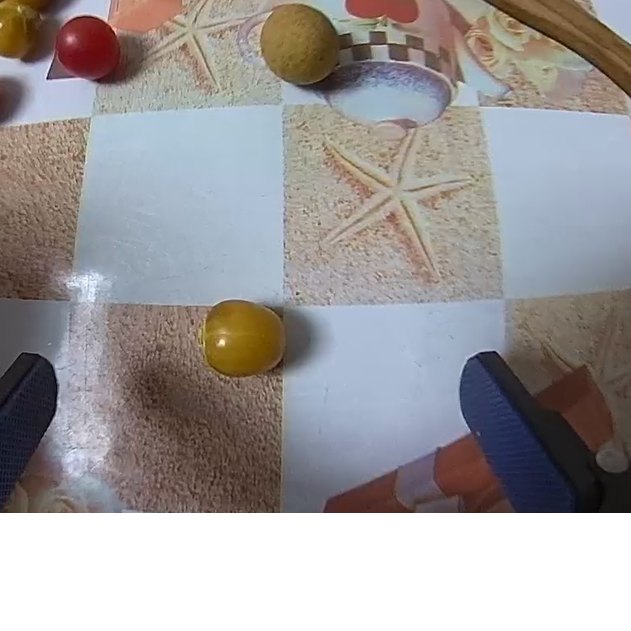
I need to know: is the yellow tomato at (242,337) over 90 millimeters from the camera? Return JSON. {"value": true}
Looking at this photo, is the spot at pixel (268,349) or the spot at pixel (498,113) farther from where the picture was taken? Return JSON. {"value": "spot at pixel (498,113)"}
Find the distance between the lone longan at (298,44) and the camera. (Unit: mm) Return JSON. {"value_mm": 136}
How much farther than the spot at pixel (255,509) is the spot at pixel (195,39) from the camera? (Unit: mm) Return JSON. {"value_mm": 29}
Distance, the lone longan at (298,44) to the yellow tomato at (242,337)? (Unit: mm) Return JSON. {"value_mm": 86}
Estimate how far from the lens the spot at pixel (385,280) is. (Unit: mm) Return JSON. {"value_mm": 142}
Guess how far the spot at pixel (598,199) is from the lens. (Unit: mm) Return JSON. {"value_mm": 147}
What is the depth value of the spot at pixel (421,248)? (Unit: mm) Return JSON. {"value_mm": 143}
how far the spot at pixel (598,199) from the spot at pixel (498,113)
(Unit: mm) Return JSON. {"value_mm": 46}
